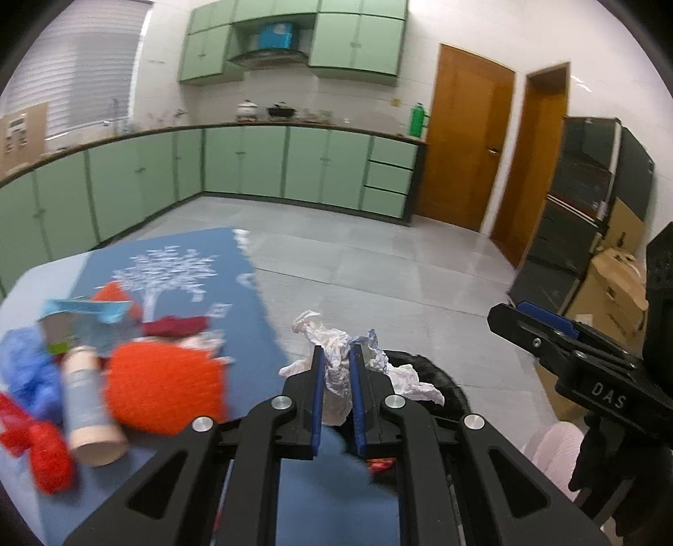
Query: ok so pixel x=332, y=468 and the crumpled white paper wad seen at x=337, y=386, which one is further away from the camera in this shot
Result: pixel x=332, y=468
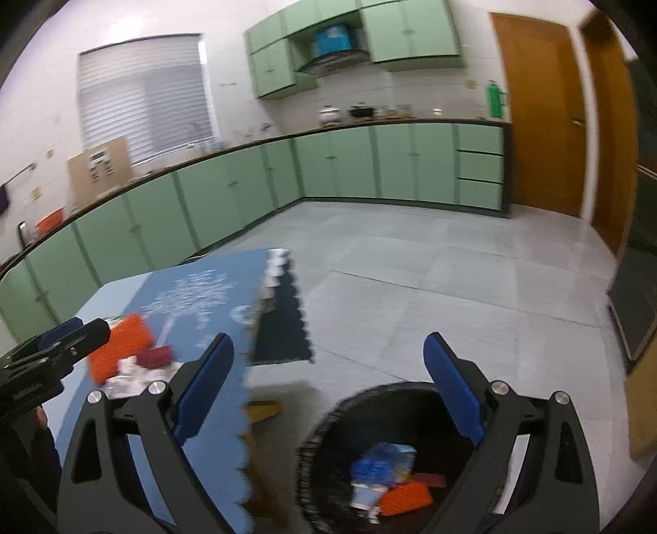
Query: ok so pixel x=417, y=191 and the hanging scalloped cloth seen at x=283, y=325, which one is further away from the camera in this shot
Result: pixel x=417, y=191
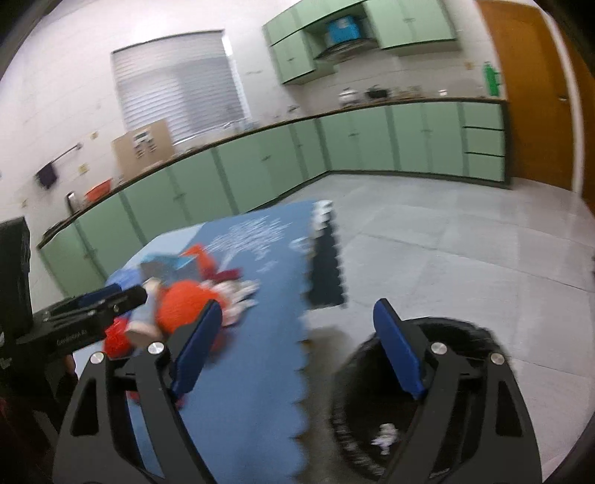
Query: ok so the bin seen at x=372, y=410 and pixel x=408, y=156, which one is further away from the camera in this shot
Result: pixel x=408, y=156
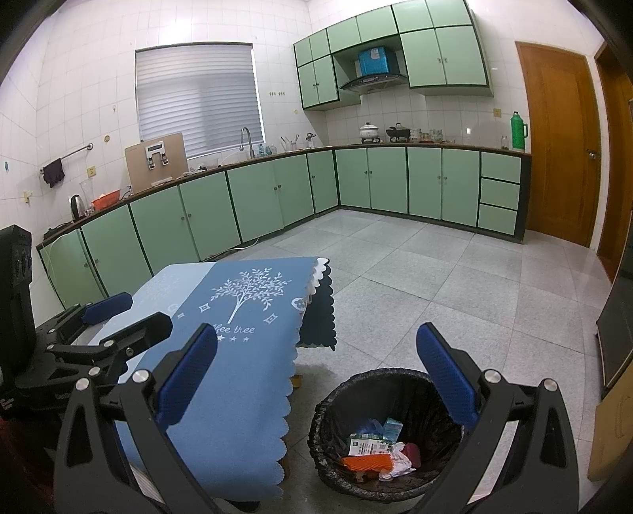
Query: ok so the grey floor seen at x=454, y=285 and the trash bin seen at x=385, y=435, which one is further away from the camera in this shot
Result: the grey floor
